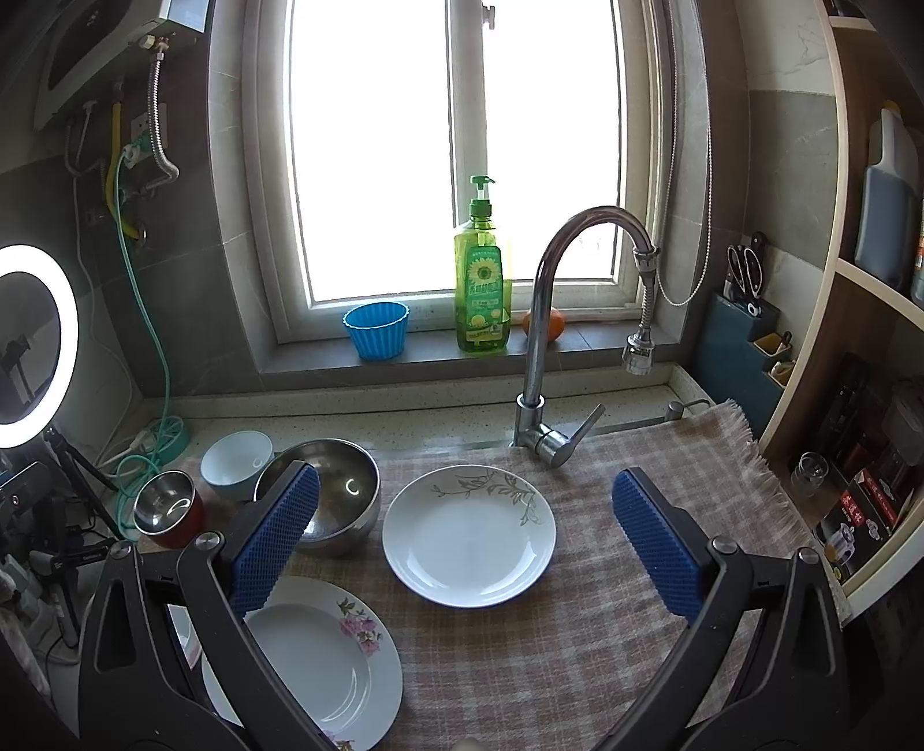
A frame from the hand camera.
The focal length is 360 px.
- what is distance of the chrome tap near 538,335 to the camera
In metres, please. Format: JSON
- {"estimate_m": 0.399}
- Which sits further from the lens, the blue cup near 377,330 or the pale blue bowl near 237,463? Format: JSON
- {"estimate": "blue cup"}
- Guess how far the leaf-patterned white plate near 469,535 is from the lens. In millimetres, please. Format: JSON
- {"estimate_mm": 365}
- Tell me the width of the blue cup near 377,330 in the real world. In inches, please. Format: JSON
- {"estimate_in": 3.8}
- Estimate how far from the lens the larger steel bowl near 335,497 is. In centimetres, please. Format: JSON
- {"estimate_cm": 36.8}
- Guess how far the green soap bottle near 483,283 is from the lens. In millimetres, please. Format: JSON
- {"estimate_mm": 533}
